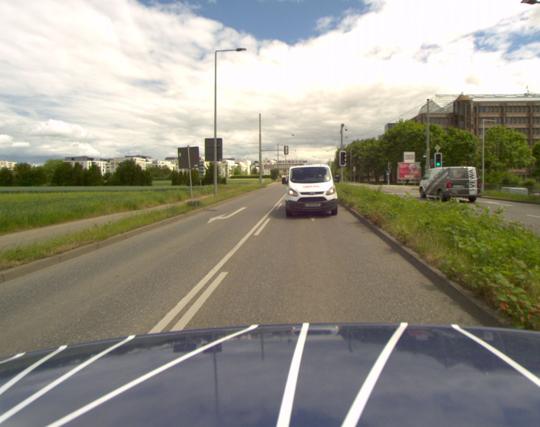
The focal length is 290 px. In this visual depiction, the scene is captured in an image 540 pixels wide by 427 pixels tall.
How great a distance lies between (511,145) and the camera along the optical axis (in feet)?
148

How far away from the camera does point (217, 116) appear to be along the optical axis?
19.6 meters

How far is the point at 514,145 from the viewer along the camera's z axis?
4447 centimetres

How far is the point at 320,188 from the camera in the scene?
1099 centimetres

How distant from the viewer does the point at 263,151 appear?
142ft

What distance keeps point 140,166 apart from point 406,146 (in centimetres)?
5491

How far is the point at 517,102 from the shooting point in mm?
67012

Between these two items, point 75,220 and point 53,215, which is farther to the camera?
point 75,220

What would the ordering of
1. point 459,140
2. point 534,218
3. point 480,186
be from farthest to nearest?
point 459,140 → point 480,186 → point 534,218

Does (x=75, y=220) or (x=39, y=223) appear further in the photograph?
(x=75, y=220)

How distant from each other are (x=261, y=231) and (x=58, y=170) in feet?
221

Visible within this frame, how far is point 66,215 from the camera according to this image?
16.8 m

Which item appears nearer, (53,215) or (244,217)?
(244,217)

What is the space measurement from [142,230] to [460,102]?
85288 mm

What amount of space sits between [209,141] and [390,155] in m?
50.6

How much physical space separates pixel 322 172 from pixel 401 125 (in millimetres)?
53178

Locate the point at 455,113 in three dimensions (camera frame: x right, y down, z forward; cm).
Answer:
(5024, -2675, 6986)

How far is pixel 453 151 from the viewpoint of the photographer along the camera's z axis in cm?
4708

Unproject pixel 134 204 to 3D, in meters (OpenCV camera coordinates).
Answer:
(-9.40, -0.75, 22.21)

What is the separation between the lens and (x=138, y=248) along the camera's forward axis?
25.5ft

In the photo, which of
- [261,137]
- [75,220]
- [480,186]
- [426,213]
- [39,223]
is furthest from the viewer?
[261,137]

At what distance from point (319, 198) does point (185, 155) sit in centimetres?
687

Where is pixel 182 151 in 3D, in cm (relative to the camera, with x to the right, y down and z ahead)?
(-393, -294, 1387)
